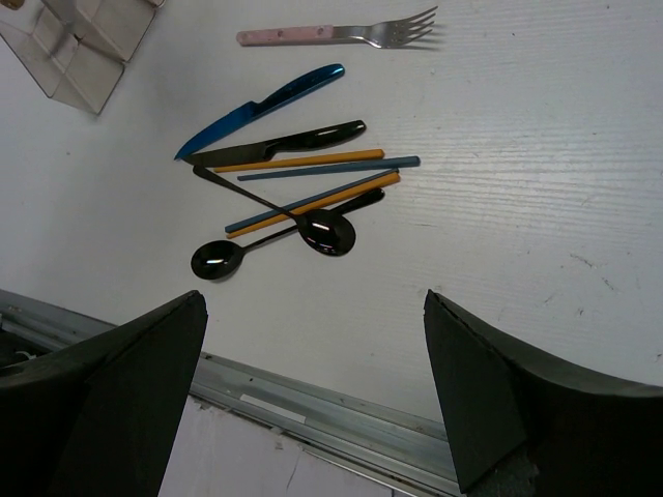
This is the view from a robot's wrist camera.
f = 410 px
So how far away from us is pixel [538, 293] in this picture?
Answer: 29.5 cm
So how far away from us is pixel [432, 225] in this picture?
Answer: 33.1 cm
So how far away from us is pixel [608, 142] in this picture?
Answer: 28.0 cm
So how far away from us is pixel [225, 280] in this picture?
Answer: 42.1 cm
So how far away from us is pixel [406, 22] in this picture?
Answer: 34.9 cm
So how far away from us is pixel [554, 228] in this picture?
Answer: 29.2 cm
